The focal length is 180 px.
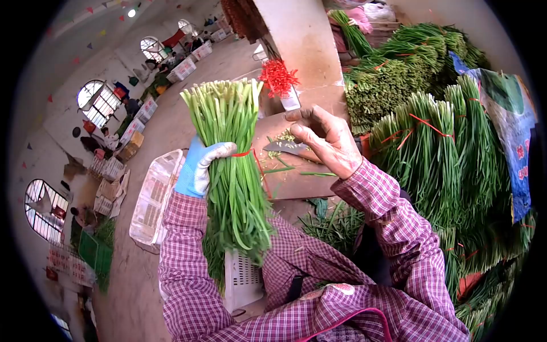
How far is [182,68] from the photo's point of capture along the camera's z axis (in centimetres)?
299.9

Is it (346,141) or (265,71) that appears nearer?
(346,141)

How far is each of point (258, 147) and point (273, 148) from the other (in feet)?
0.26

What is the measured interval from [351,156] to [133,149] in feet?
11.41

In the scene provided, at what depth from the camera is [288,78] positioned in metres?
0.70

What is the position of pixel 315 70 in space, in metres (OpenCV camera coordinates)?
(0.191, -0.459, 0.724)

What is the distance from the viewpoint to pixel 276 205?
963mm

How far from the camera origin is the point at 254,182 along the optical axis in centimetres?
34.0

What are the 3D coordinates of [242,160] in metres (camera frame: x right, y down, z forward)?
(-0.056, -0.011, 0.301)

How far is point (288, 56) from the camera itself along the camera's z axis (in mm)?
671

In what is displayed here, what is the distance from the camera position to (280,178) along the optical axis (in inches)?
24.11

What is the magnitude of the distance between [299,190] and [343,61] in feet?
4.16

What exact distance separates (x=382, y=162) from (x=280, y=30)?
719mm

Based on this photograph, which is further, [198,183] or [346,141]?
[198,183]

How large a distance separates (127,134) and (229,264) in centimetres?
363.2

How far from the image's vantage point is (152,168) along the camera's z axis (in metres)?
1.19

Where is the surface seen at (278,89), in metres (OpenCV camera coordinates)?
(0.016, -0.343, 0.722)

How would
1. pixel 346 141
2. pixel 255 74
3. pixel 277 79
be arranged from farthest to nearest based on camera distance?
1. pixel 255 74
2. pixel 277 79
3. pixel 346 141

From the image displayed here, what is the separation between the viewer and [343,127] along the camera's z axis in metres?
0.22

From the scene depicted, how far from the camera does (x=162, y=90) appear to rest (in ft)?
11.23

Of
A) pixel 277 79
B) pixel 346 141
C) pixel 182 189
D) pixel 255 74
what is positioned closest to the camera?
pixel 346 141

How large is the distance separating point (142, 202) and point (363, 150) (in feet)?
5.13
